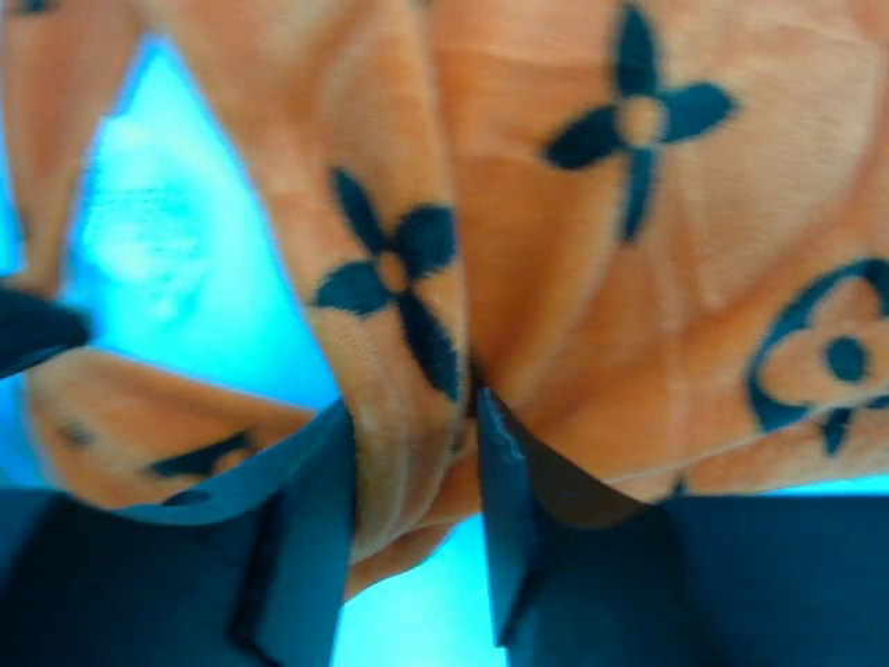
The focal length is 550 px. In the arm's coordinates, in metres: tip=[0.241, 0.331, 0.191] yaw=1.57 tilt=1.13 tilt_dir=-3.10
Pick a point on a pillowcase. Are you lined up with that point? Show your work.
Pillowcase: at (403, 349)
Spot straight below the gripper: (423, 393)
Error right in the picture ≈ -0.005 m
Error up in the picture ≈ 0.011 m
Picture right, in the arm's axes = (cos(yaw), sin(yaw)) = (cos(1.57), sin(1.57)) = (0.001, 1.000)
Picture up, in the arm's axes = (-sin(yaw), cos(yaw)) = (-1.000, 0.001)
Move = error right × picture right + error up × picture up = -0.005 × (0.001, 1.000) + 0.011 × (-1.000, 0.001) = (-0.011, -0.005) m
Target = tip + move = (0.241, 0.331) + (-0.011, -0.005) = (0.230, 0.326) m
Length of the move = √((-0.011)² + (-0.005)²) = 0.012 m
Lined up (within 0.02 m)? 0.012 < 0.02, so yes
